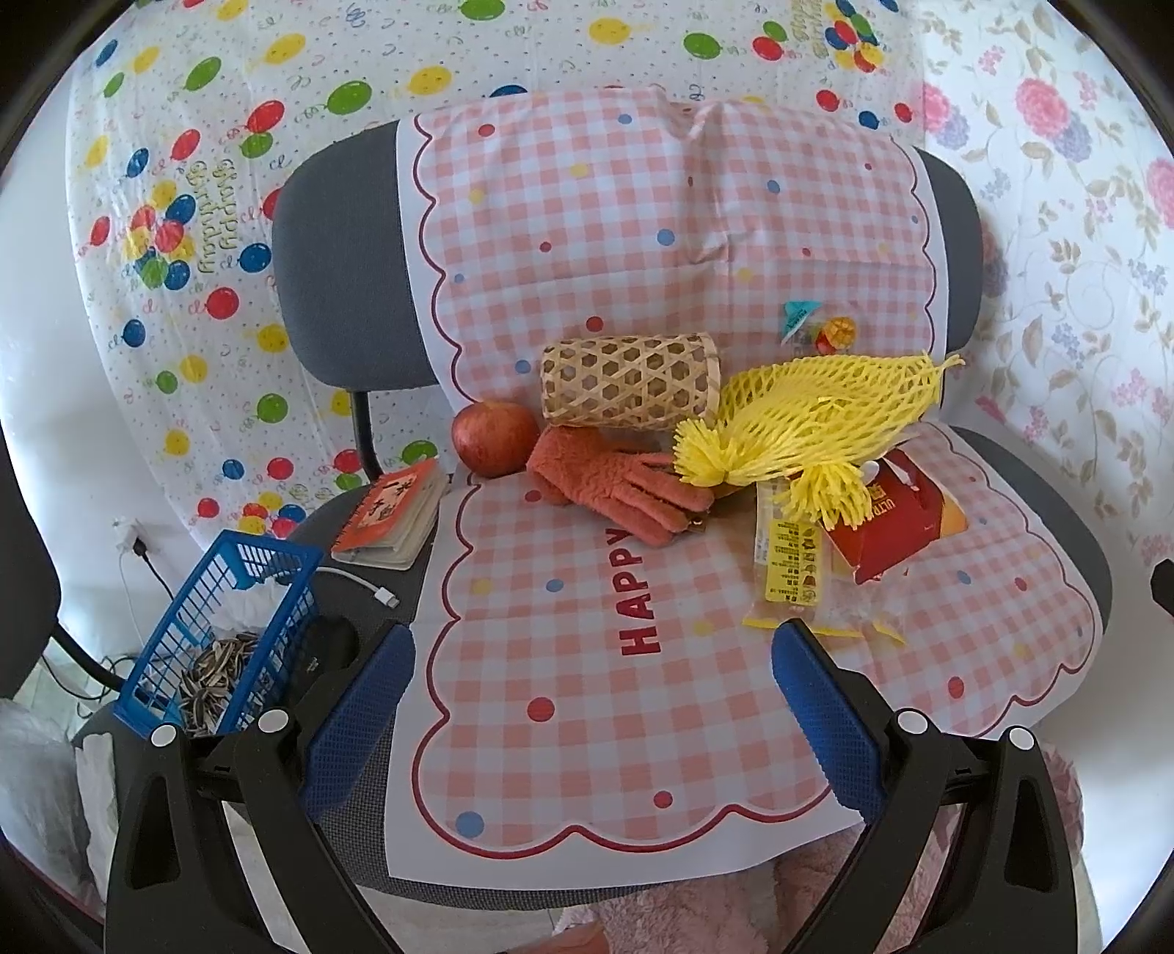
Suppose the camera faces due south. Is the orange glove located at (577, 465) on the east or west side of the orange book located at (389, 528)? west
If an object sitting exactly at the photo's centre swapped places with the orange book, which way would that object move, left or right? left
